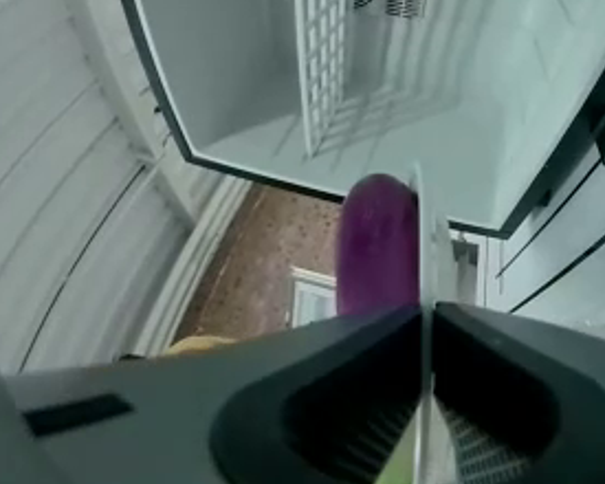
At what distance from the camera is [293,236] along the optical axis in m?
3.428

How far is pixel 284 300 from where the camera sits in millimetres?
3156

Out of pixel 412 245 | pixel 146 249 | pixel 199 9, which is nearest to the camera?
pixel 412 245

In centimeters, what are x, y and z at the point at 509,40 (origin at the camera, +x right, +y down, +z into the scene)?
(25.5, -25.8, 31.9)

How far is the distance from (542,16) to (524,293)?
1.144 feet

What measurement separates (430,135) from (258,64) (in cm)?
27.7

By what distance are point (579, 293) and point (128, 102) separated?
2.459m

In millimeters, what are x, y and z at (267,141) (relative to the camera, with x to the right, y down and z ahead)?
(-52, -132, 456)

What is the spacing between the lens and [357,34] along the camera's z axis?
1.374 ft

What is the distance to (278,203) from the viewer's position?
361.6cm

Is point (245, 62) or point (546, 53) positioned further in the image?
point (245, 62)

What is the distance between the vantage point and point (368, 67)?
1.507 ft

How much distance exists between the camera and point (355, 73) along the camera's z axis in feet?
1.569

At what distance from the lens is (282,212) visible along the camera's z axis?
355.9cm

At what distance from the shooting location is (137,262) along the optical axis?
9.924 ft

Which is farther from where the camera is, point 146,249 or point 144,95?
point 146,249

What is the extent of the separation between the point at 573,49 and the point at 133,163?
2.900m

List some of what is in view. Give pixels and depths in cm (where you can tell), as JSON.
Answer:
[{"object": "plate", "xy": [425, 251]}, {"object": "eggplant", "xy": [377, 243], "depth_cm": 14.7}]
